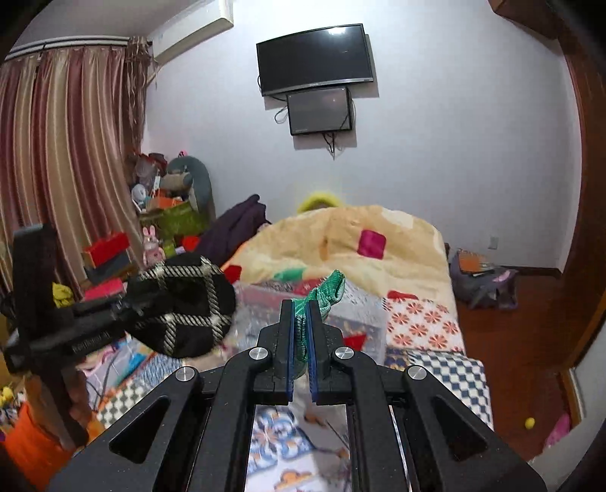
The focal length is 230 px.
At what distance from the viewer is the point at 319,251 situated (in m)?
0.742

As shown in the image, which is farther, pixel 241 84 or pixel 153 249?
pixel 241 84

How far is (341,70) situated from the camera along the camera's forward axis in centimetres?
107.5

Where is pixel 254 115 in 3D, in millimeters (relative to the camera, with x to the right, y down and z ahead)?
(-300, -966, 1452)

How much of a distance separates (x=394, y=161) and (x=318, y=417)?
1438 mm

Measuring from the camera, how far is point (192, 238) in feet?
4.158

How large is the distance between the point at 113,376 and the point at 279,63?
1.755 metres

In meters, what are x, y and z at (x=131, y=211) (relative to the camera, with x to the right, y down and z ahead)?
(-1.363, -0.329, 1.569)

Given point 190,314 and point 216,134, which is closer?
point 190,314

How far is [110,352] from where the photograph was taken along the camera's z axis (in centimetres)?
51.6

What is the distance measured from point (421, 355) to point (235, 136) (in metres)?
1.752

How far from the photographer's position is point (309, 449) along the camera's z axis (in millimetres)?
197

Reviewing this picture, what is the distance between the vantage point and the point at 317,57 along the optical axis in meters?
1.070

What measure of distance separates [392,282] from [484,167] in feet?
4.062

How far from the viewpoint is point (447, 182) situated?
1.224 m

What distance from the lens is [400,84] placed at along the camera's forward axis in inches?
41.59

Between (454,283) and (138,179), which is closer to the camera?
(454,283)

